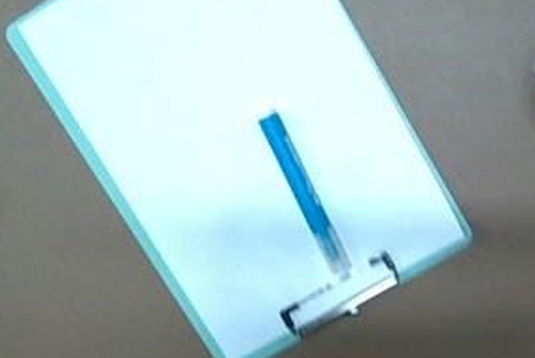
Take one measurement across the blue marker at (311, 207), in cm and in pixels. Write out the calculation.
True size ≈ 13.0 cm
Edge pixels: (266, 115), (344, 273)
Apparent size = √((344 - 266)² + (273 - 115)²) = 176 px
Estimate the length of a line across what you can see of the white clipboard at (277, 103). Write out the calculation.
True size ≈ 22.0 cm
Edge pixels: (114, 202), (367, 50)
Apparent size = √((367 - 114)² + (202 - 50)²) = 295 px
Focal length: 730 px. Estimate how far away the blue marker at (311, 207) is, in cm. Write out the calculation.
Distance from the camera = focal length · true size / apparent size = 730 · 13.0 / 176 = 53.9 cm
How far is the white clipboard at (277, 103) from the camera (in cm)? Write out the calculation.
Distance from the camera = focal length · true size / apparent size = 730 · 22.0 / 295 = 54.4 cm
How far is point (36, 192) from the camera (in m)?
0.553
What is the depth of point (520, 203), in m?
0.547
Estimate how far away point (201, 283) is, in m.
0.563
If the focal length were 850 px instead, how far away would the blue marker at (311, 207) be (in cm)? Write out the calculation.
Distance from the camera = focal length · true size / apparent size = 850 · 13.0 / 176 = 62.8 cm
